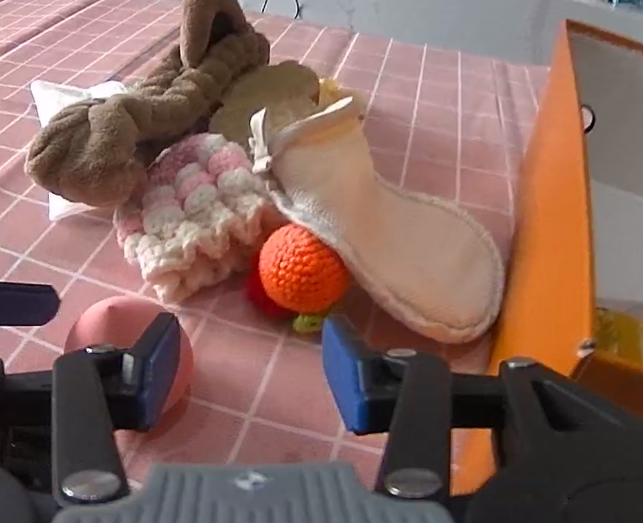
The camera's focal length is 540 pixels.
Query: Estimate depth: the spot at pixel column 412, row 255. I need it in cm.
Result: approximately 29.8 centimetres
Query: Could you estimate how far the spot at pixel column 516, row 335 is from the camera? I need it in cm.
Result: approximately 20.7 centimetres
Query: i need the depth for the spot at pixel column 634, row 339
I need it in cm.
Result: approximately 21.5 centimetres
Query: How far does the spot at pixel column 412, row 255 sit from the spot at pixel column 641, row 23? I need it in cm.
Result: approximately 146.4 centimetres
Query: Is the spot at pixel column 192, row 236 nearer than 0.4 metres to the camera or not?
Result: yes
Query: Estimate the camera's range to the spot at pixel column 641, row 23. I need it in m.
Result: approximately 1.269 metres
